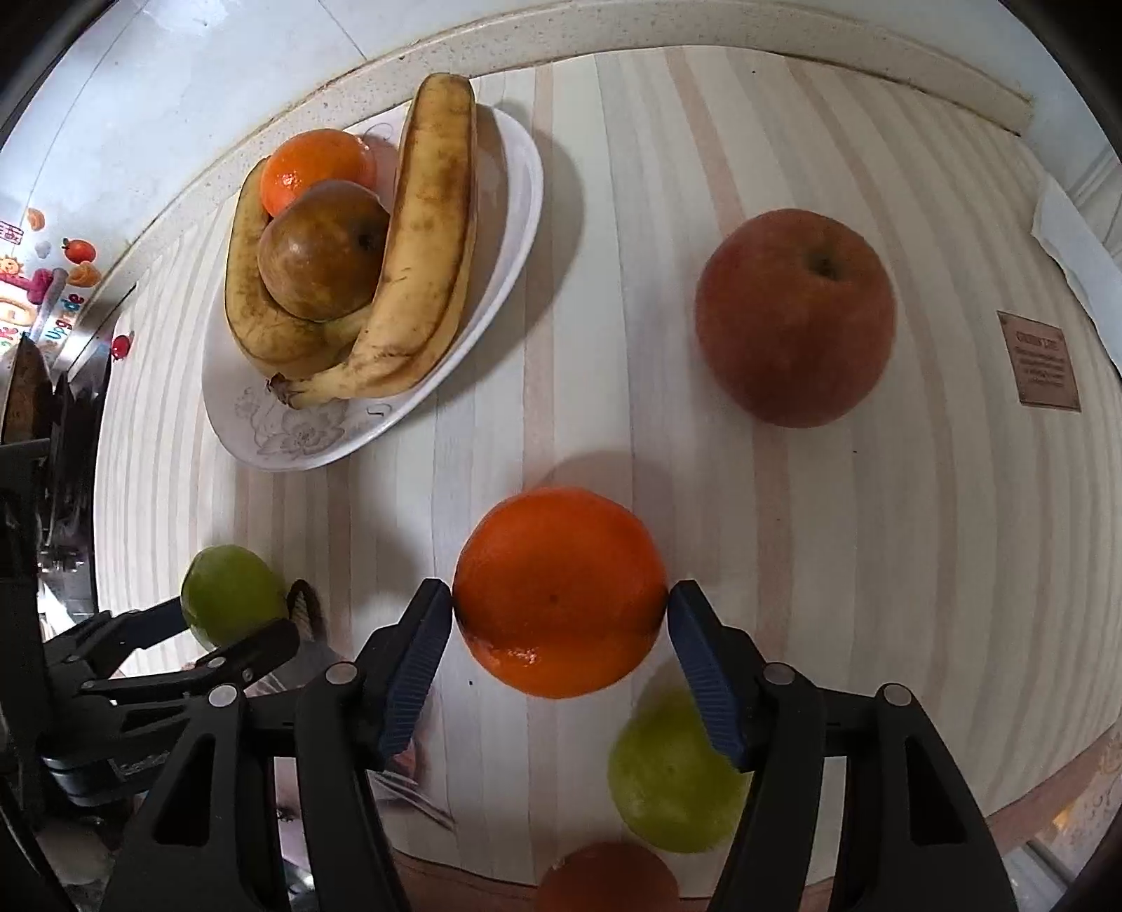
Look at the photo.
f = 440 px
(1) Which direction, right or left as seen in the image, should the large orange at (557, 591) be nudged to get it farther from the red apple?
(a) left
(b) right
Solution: a
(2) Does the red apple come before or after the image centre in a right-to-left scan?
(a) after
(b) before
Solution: b
